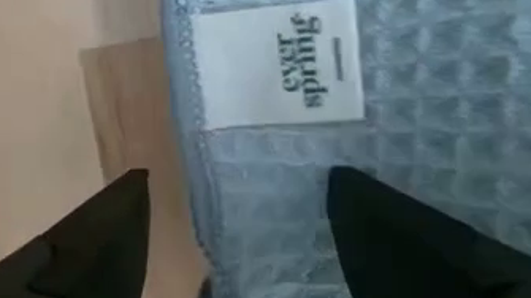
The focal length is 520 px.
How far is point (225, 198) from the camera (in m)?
0.116
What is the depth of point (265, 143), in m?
0.113
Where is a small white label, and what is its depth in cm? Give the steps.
Position in the image: (278, 61)
Edge pixels: (198, 71), (359, 58)
Size in the image = √((359 - 198)² + (71 - 58)²) = 162 px
Real size ≈ 3.4 cm
Distance from the camera = focal length · real size / size in the image = 520 · 3.4 / 162 = 10.9 cm
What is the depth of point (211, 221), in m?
0.118
